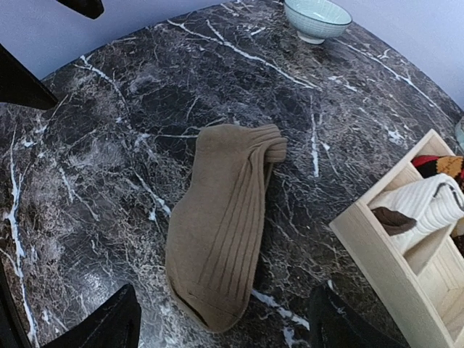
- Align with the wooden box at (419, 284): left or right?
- Right.
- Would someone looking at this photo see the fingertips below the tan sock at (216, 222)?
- Yes.
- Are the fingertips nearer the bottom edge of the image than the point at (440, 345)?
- No.
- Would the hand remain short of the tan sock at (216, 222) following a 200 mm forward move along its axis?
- No.
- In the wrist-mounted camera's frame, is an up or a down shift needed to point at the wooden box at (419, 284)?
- Down.
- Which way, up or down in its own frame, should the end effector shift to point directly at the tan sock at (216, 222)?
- Down.
